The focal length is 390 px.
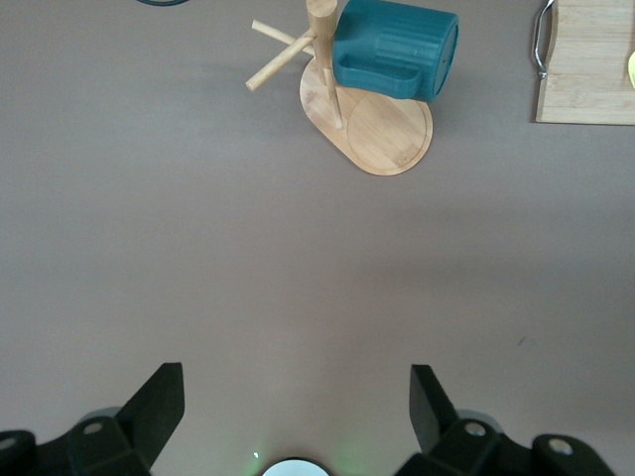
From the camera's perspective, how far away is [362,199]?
609 mm

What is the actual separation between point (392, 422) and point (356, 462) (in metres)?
0.106

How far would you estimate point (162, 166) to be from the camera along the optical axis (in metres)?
0.606

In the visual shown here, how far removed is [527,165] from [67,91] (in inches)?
28.28

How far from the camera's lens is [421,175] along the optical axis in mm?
599

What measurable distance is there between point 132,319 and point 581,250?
2.488 ft

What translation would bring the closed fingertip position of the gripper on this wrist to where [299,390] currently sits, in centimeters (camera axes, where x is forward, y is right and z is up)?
(51.6, -2.8, -20.0)

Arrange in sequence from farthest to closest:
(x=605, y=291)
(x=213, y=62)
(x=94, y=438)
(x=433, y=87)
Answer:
(x=605, y=291) > (x=213, y=62) > (x=433, y=87) > (x=94, y=438)

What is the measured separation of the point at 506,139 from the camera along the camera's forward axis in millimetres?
585

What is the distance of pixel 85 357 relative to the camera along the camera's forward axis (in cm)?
67.8

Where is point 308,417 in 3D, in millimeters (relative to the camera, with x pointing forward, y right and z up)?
(691, -23, -317)

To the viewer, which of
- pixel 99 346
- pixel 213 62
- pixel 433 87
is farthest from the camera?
pixel 99 346

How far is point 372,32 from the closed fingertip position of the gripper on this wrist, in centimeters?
30.3

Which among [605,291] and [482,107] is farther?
[605,291]

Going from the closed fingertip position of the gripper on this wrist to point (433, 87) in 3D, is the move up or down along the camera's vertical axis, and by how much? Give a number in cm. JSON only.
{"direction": "up", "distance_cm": 20.0}

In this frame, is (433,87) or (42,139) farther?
(42,139)

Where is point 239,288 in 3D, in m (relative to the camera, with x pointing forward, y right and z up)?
(0.644, -0.136, -0.077)

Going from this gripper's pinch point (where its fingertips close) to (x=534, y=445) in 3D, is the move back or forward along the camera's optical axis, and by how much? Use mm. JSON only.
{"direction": "back", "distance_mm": 63}

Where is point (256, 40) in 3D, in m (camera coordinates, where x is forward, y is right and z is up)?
(0.566, -0.095, 0.300)

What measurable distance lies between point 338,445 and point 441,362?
24.4cm

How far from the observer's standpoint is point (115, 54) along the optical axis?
1.886 ft

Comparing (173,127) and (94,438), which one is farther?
(173,127)

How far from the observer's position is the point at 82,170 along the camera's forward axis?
61.1 centimetres

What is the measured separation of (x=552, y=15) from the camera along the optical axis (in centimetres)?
54.4

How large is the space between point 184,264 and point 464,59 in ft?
1.777

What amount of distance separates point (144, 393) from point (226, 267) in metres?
0.521

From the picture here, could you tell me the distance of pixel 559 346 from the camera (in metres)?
0.650
